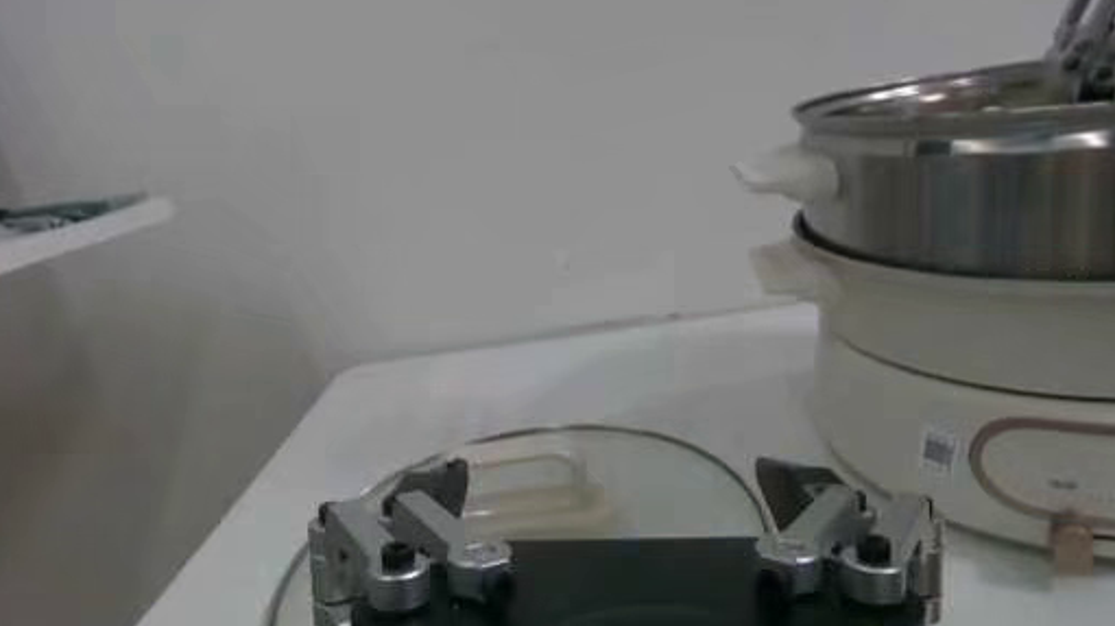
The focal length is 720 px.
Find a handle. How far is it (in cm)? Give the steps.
Location: (790, 173)
Opposite edges: (748, 161), (838, 182)
Size in pixels = sqrt((838 - 748)^2 + (182 - 161)^2) = 92 px
Real size: about 5.3 cm
Depth = focal length * real size / size in pixels = 720 * 5.3 / 92 = 41.5 cm
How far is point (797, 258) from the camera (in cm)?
42.2
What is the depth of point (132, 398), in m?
0.795
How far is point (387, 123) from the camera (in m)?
0.701
